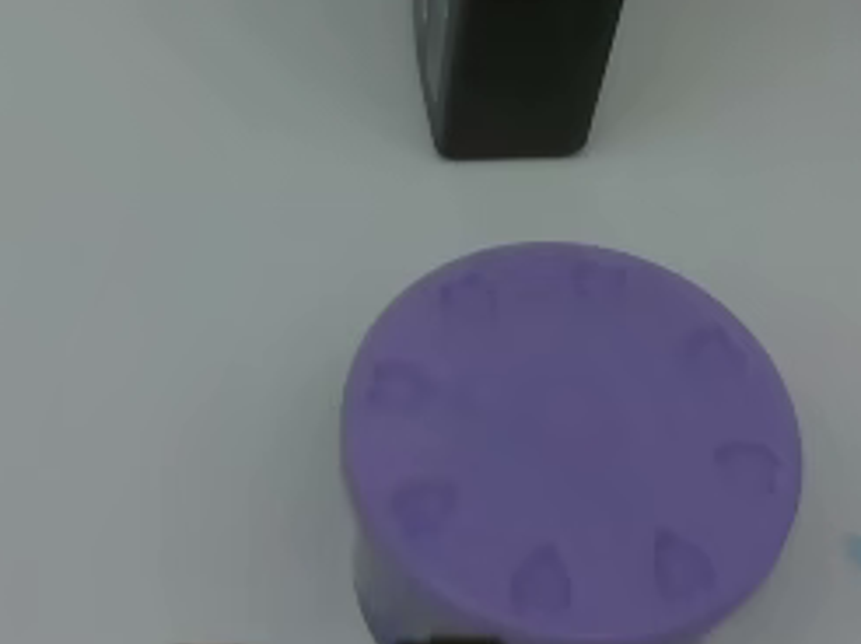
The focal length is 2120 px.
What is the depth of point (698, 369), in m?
0.358
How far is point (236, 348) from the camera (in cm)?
42.1
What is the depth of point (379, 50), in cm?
46.7
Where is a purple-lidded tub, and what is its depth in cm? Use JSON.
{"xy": [568, 432], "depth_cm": 35.1}
